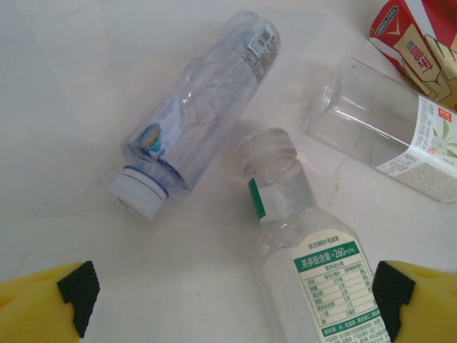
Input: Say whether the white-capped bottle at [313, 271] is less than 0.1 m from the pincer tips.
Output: Yes
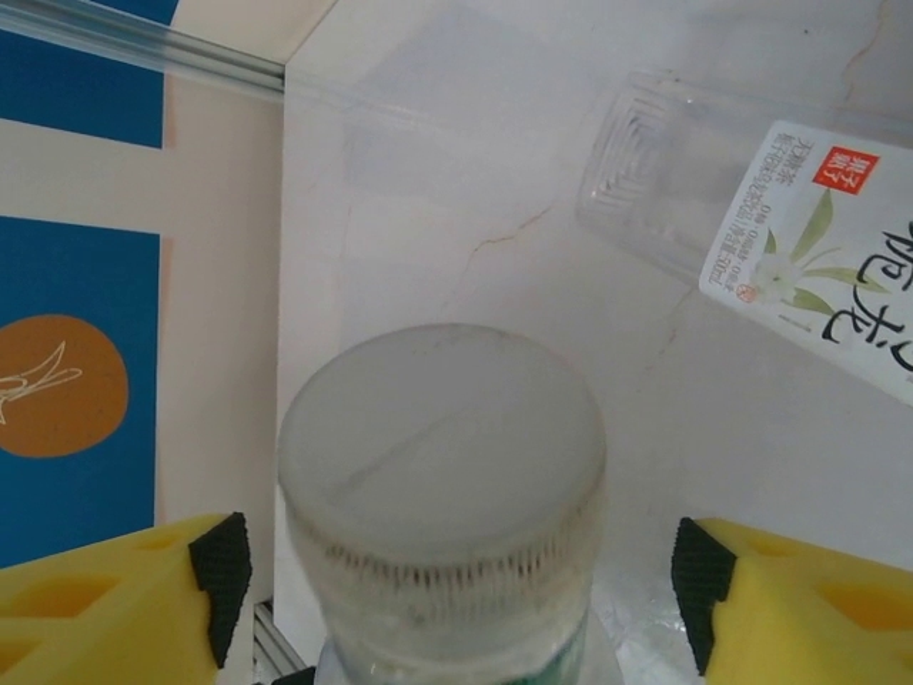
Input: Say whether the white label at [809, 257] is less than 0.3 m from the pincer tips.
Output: Yes
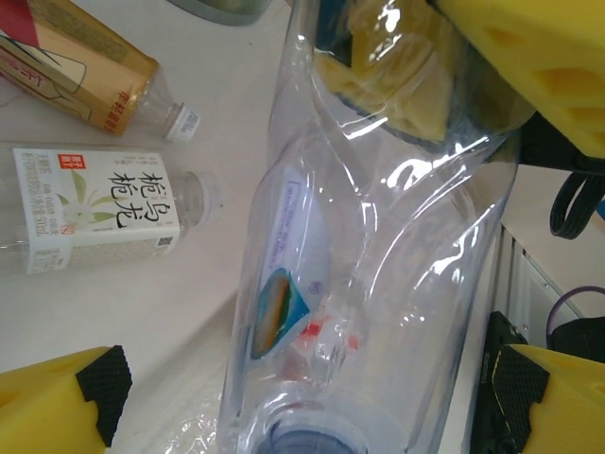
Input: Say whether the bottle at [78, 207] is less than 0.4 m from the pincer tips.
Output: Yes
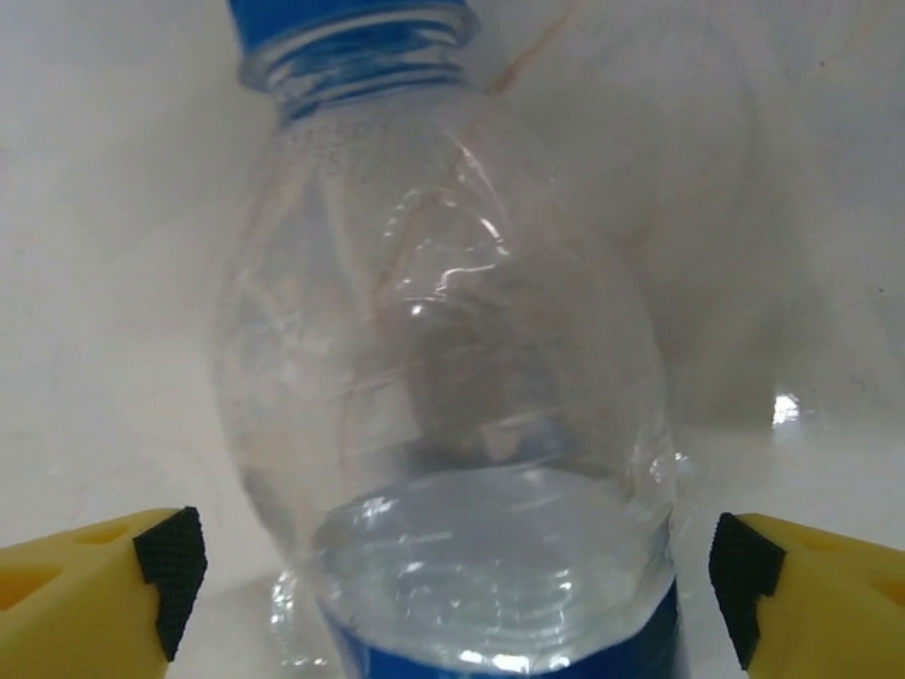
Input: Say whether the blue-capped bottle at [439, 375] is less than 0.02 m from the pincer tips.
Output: No
